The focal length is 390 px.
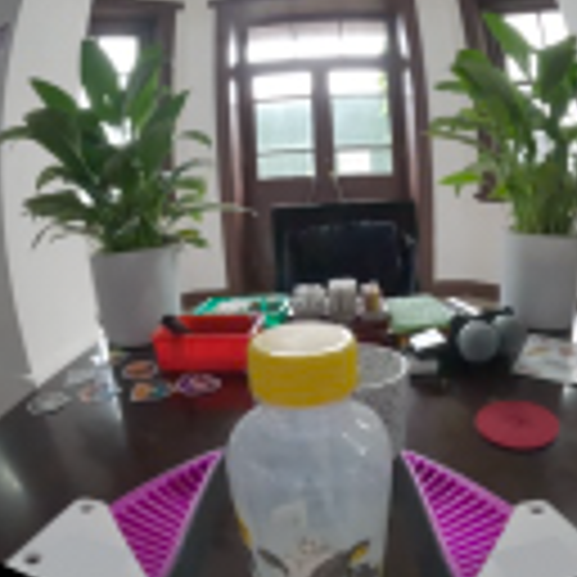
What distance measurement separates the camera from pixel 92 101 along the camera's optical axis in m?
0.54

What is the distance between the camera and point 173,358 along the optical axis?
50.7cm

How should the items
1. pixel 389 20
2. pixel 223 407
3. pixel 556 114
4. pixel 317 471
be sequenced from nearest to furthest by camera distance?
pixel 317 471 < pixel 223 407 < pixel 556 114 < pixel 389 20

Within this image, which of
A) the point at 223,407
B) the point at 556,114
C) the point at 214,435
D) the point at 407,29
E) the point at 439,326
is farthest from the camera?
the point at 407,29

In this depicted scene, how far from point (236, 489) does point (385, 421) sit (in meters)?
0.18

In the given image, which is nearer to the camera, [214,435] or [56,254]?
[214,435]

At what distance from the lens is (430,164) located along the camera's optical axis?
304.0 centimetres

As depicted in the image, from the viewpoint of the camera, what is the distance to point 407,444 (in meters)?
0.33

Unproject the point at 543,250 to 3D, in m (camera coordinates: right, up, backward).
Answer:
(0.386, 0.062, -0.510)

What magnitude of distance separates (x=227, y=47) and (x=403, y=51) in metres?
1.56

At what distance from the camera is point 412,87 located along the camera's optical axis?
114.43 inches

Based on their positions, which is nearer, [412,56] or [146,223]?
[146,223]

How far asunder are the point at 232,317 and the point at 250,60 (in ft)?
11.78

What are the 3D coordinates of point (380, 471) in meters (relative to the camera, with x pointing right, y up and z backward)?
(0.034, -0.068, -0.134)

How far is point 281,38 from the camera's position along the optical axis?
3.26 meters

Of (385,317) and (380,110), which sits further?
(380,110)

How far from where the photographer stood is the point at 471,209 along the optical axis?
10.162 ft

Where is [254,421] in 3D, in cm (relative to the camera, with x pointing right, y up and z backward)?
(-1.3, -4.9, -13.9)

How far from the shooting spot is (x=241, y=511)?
0.14 m

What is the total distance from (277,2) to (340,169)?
1.74 meters

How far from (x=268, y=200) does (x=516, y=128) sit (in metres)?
3.23

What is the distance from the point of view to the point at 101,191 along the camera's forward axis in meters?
0.56

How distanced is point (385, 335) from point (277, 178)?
10.772 ft
